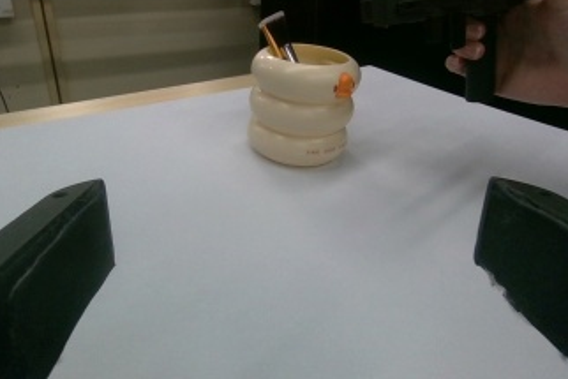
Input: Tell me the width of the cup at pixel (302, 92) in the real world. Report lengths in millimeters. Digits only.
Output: 94
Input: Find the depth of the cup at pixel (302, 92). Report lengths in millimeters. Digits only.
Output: 325
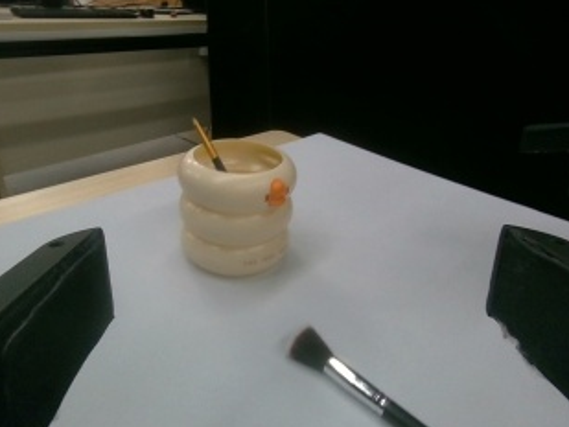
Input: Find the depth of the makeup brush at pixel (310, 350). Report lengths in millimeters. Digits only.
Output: 272
